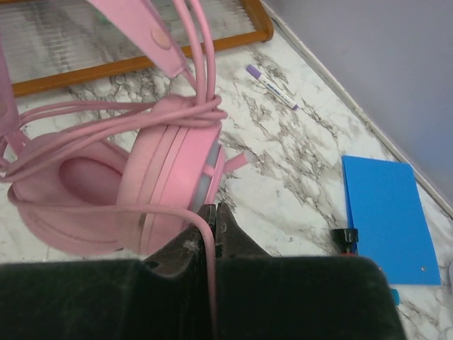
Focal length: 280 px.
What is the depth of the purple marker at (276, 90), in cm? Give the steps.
Actual size ≈ 12.2 cm
Opposite edges: (248, 66), (296, 108)
Apparent size = √((296 − 248)² + (108 − 66)²) = 64 px
Distance = focal length × actual size ÷ apparent size = 280 × 12.2 ÷ 64 = 53.4 cm
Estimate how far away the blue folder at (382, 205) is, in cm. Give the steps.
Actual size ≈ 22.5 cm
Opposite edges: (370, 159), (403, 283)
Apparent size = √((403 − 370)² + (283 − 159)²) = 128 px
Distance = focal length × actual size ÷ apparent size = 280 × 22.5 ÷ 128 = 49.2 cm
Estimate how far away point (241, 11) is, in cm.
56.6
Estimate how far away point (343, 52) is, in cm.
53.3
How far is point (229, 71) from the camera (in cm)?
52.2
